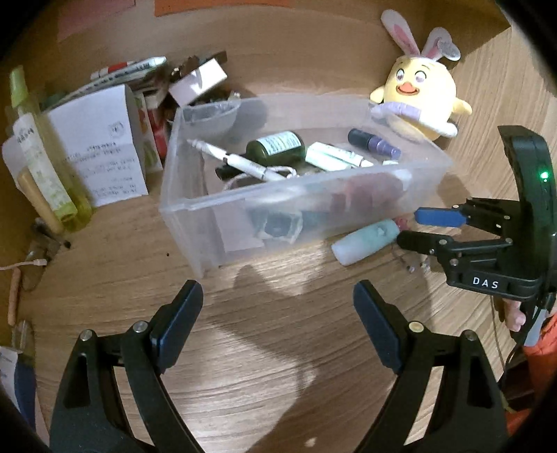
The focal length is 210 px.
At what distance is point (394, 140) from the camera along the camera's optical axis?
0.23 meters

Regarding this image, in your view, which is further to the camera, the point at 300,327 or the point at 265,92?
the point at 265,92

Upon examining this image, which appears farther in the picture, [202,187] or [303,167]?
[303,167]

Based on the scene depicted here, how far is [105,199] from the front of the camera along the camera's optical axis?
202 millimetres

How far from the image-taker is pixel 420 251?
0.15 metres

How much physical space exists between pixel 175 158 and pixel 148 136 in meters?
0.13

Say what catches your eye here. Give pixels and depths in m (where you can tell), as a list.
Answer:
- white pen [240,164]: 0.183 m
- folded leaflet [104,146]: 0.156 m
- yellow-green bottle [42,157]
- clear plastic bin [181,206]
- pale teal bottle [366,239]: 0.170 m

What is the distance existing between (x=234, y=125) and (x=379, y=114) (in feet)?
0.63

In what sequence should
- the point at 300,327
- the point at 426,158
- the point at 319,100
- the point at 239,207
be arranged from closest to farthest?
the point at 239,207 < the point at 300,327 < the point at 426,158 < the point at 319,100

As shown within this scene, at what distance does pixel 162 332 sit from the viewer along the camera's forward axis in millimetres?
64

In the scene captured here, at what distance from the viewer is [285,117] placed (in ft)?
0.80

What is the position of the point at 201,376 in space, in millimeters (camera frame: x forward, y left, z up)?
(110, 51, -99)

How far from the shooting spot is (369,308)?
0.282 ft

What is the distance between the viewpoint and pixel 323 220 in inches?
6.36

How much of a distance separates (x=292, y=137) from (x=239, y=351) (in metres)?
0.20

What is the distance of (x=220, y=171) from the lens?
0.19 meters

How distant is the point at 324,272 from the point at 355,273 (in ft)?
0.09

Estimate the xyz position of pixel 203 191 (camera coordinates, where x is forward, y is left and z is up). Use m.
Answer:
(0.202, 0.075, 0.034)
